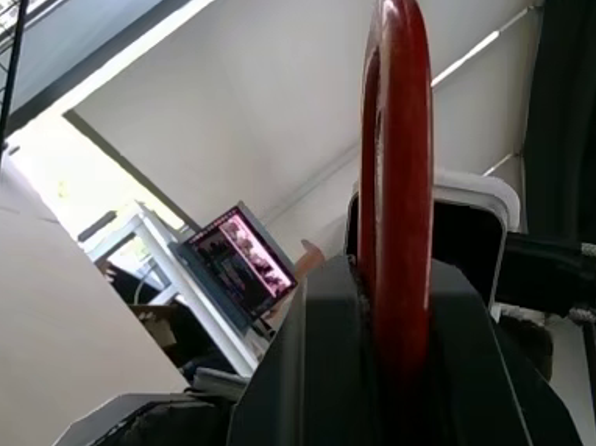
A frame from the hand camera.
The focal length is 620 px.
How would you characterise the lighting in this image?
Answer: The scene is lit unevenly, with a very bright, overexposed area on the left and dark shadows around the gripper.
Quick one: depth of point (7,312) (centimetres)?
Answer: 38.4 cm
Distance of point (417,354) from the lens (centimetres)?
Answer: 6.8 cm
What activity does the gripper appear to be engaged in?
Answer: Holding a glossy red, loop-shaped object
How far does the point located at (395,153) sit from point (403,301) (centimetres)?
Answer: 1.6 cm
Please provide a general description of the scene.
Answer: The view is strongly tilted and shows an indoor space with pale walls and a bright opening on the left. A glossy red, loop-shaped object stands upright in front of dark gripper parts in the foreground. Behind it are a lit monitor, a white frame and part of a person's hand or arm.
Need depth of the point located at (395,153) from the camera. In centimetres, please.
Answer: 6.7 cm
